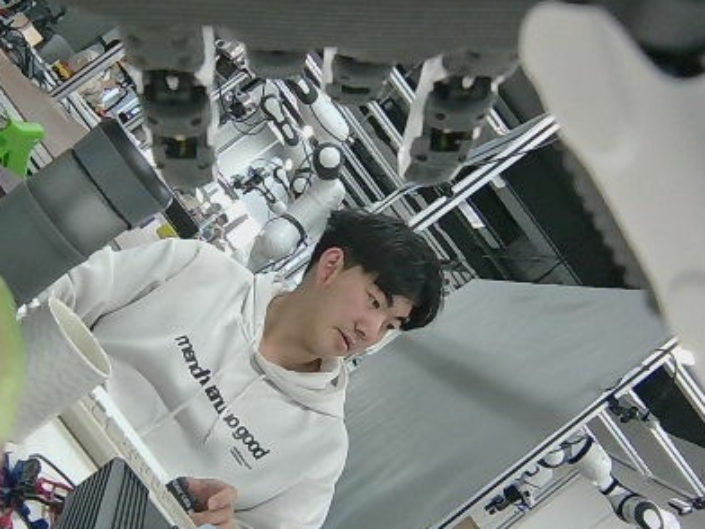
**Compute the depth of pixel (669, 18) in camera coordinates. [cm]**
approximately 7.4 cm

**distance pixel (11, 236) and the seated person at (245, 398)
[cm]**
approximately 81.4 cm

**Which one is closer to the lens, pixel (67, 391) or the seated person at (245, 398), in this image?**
pixel (67, 391)

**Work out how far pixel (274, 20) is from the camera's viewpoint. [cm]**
approximately 9.5 cm

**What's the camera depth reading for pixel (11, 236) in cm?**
approximately 54.3 cm

